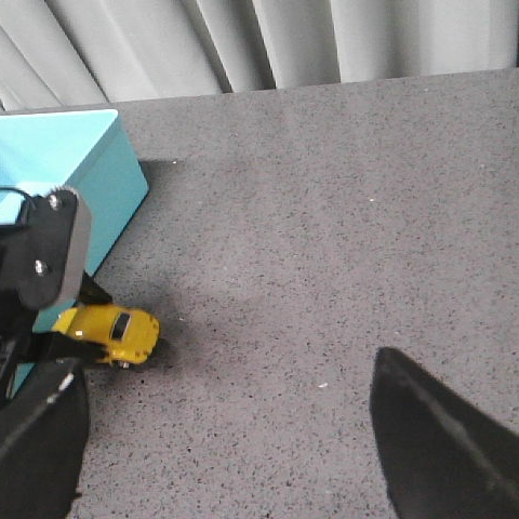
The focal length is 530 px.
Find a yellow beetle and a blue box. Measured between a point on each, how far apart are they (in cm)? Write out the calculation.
Yellow beetle: at (129, 332), depth ≈ 42.5 cm
Blue box: at (83, 156), depth ≈ 51.4 cm
Difference across the image ≈ 16.7 cm
Depth difference = 51.4 - 42.5 = 8.9 cm
Distance = sqrt(difference across the image^2 + depth difference^2) = sqrt(16.7^2 + 8.9^2) = 18.9 cm
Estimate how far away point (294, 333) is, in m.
0.423
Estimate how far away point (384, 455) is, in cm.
10.7
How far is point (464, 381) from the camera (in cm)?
35.6
